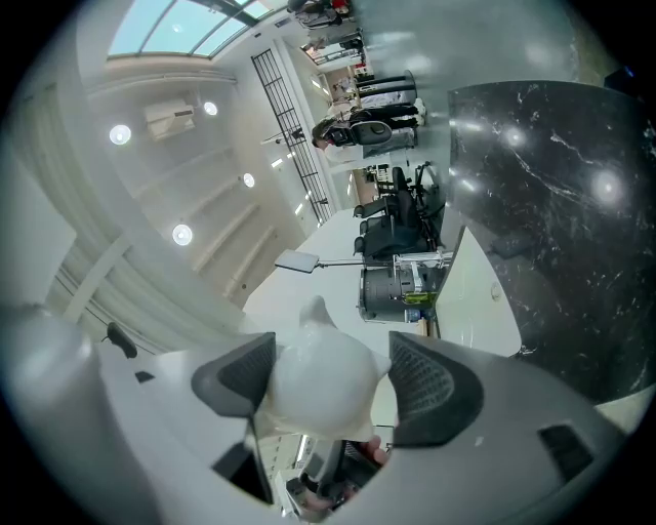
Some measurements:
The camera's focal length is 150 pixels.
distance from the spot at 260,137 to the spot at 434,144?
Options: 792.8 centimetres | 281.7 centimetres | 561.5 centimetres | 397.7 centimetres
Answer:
561.5 centimetres
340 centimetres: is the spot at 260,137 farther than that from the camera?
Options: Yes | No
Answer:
Yes
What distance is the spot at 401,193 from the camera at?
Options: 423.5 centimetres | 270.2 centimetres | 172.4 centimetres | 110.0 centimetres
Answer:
172.4 centimetres
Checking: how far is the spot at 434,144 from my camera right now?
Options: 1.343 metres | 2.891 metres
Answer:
1.343 metres
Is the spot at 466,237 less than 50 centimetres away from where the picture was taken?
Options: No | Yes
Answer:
Yes
